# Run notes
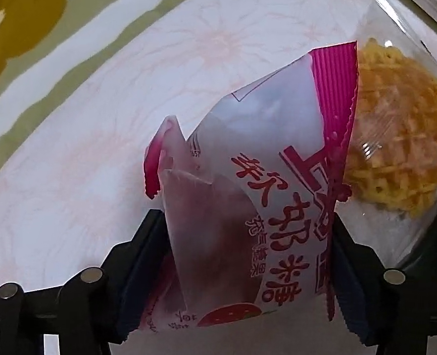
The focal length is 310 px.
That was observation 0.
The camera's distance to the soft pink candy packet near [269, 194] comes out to 8.5 cm.
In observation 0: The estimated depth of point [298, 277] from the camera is 9.0 cm.
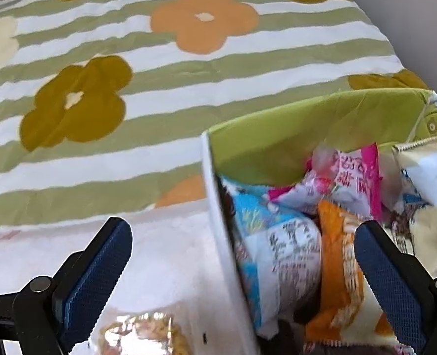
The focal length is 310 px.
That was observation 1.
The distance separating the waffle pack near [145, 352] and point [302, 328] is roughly 15.5 cm.
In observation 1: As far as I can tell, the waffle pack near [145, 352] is 25.7 cm from the camera.
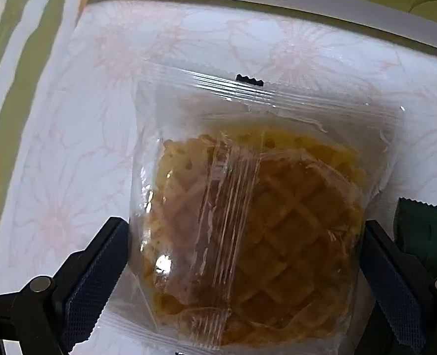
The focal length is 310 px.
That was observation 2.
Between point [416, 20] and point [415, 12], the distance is 0.6 cm.
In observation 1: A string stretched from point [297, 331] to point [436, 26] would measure 93.5 cm.
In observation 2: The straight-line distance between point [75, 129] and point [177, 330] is 10.7 cm.
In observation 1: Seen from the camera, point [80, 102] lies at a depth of 61.7 cm.
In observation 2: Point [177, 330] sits 10.9 cm from the camera.
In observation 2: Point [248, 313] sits 10.0 cm from the camera.
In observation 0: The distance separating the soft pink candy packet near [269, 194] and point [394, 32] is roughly 15.6 cm.
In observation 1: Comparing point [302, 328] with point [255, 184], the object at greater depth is point [255, 184].
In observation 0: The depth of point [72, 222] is 13.6 cm.
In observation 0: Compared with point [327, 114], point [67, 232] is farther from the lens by 4.8 cm.
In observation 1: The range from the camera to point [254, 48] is 69.6 cm.
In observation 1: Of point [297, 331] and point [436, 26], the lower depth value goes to point [297, 331].
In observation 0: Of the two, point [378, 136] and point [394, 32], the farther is point [394, 32].
